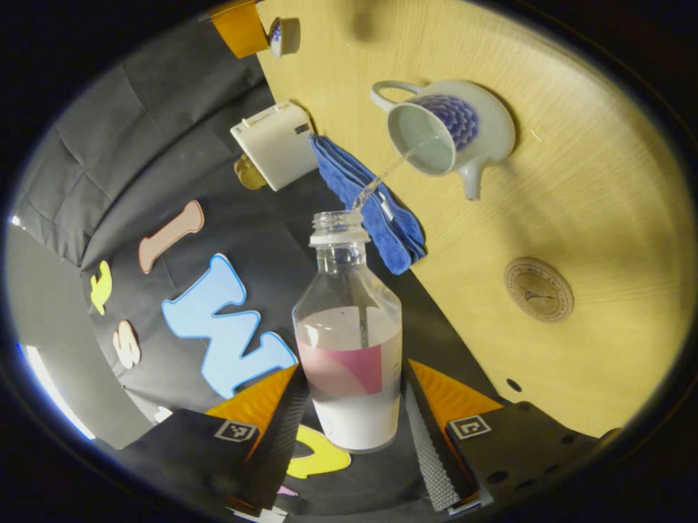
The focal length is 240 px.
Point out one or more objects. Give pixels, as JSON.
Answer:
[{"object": "teapot", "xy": [445, 131]}]

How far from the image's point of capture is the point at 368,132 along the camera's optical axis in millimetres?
302

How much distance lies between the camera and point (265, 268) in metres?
0.539

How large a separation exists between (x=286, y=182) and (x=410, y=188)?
0.355m

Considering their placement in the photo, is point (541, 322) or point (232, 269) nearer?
point (541, 322)

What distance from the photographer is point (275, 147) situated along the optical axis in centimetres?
43.0

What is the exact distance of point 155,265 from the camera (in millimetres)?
558

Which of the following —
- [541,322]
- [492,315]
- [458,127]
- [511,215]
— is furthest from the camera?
[492,315]

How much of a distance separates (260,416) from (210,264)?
1.906ft

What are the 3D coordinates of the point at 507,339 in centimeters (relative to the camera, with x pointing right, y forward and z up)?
(27.9, 31.6, -15.4)

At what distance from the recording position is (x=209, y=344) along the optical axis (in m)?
0.505

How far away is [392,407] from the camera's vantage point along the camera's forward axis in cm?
11.3

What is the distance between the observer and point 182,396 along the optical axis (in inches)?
18.88

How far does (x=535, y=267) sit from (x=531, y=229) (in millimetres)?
51

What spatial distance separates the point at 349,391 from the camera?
101 millimetres

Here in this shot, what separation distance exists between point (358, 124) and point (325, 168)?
0.625 ft

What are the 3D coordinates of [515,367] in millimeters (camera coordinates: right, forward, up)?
(340, 335, -244)
